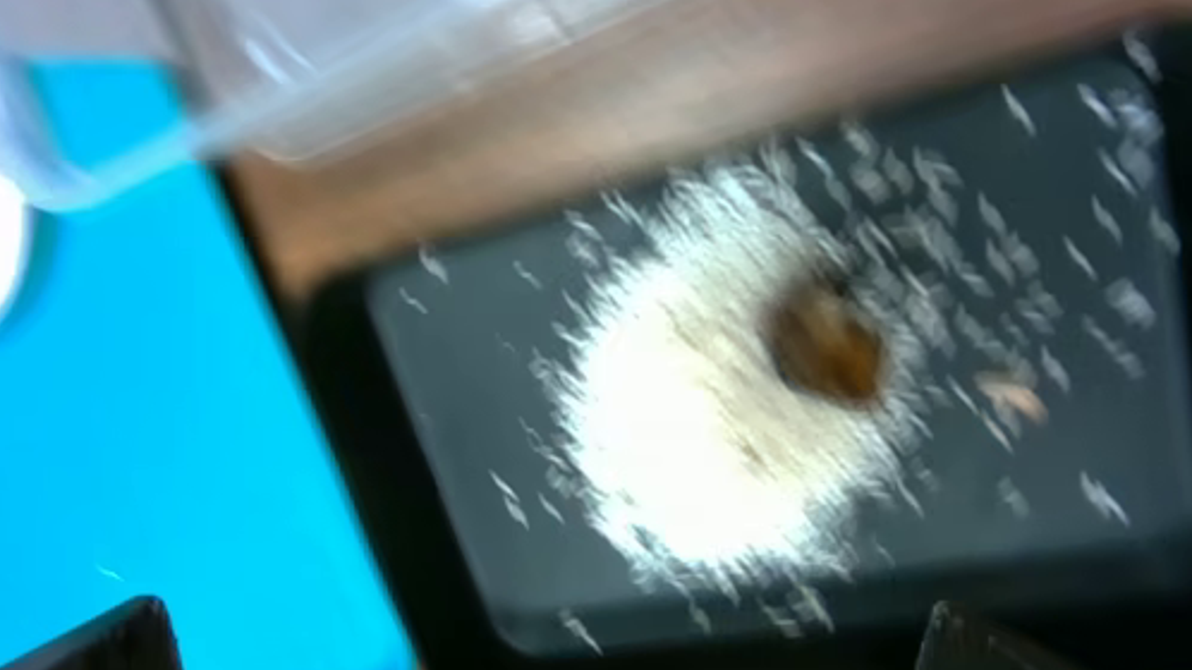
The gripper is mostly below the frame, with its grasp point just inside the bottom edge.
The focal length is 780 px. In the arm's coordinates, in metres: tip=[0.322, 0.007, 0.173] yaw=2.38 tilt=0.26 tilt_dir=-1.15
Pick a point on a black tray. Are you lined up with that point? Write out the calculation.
Black tray: pixel (1159, 599)
Where the gripper would land: (675, 295)
Error right in the image ≈ 0.158 m
Error up in the image ≈ -0.088 m
Image right, in the arm's axes = (cos(yaw), sin(yaw)) = (cos(2.38), sin(2.38)) = (-0.724, 0.690)
Image up, in the arm's axes = (-sin(yaw), cos(yaw)) = (-0.690, -0.724)
Move = error right * image right + error up * image up = 0.158 * (-0.724, 0.690) + (-0.088) * (-0.690, -0.724) = (-0.054, 0.173) m
Target = tip + move = (0.322, 0.007) + (-0.054, 0.173) = (0.268, 0.180) m
Length of the move = sqrt((-0.054)^2 + 0.173^2) = 0.181 m
Lined up (within 0.02 m)? 0.181 >= 0.02, so no
